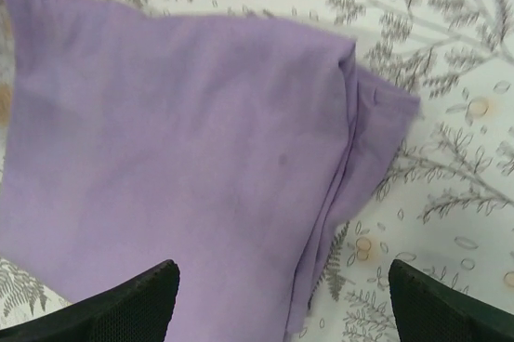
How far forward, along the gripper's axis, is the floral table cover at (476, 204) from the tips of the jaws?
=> 47mm.
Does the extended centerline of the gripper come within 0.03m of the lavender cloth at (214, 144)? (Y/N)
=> N.
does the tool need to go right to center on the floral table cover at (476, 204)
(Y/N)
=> Y.
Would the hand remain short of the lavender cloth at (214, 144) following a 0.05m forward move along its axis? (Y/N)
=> Y.
